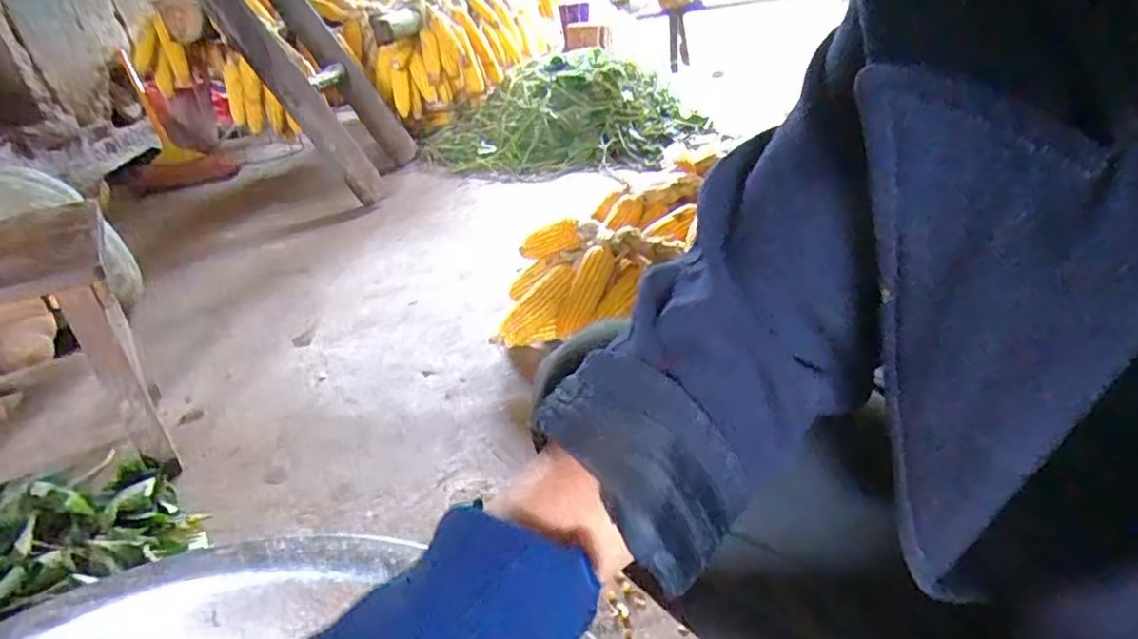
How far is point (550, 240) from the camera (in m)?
1.10
